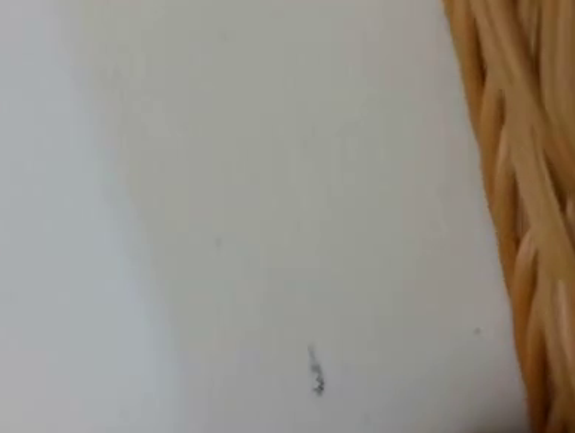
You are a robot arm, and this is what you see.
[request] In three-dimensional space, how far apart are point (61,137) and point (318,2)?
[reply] About 39 mm, straight-line.
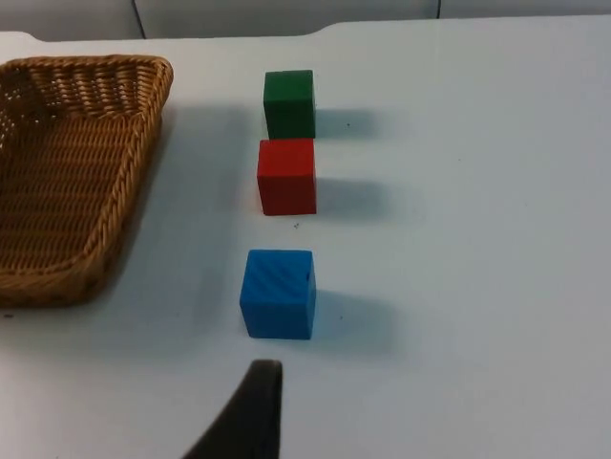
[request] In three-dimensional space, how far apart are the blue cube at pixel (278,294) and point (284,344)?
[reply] About 52 mm, straight-line.
